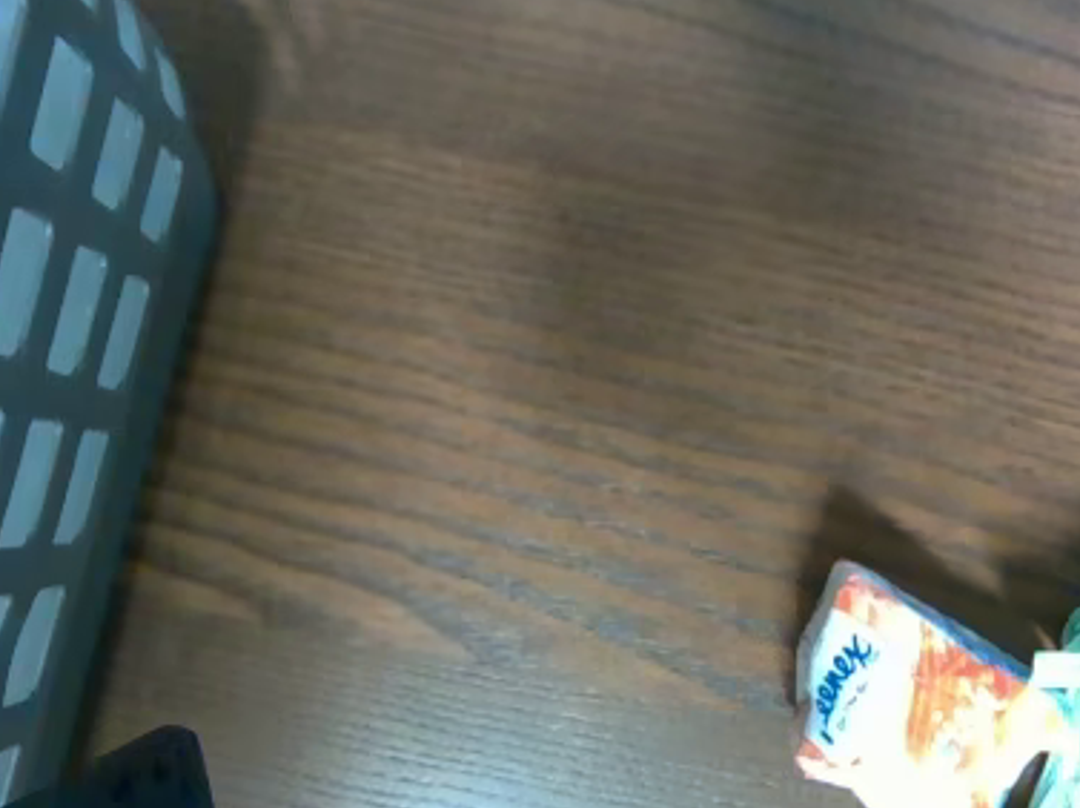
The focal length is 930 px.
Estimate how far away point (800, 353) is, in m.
0.266
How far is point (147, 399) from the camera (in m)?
0.243
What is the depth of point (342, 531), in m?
0.258
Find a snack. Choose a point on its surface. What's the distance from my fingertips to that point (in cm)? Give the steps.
Where the fingertips would meet: pixel (643, 778), depth ≈ 9.5 cm
Snack: pixel (926, 720), depth ≈ 21.5 cm
Forward = object depth - fingertip depth = 21.5 - 9.5 = 12.0 cm
Right of the fingertips ≈ 6.4 cm
Down from the fingertips ≈ 2.9 cm
Total distance = √(forward² + right² + down²) = √(12.0² + 6.4² + 2.9²) = 13.9 cm
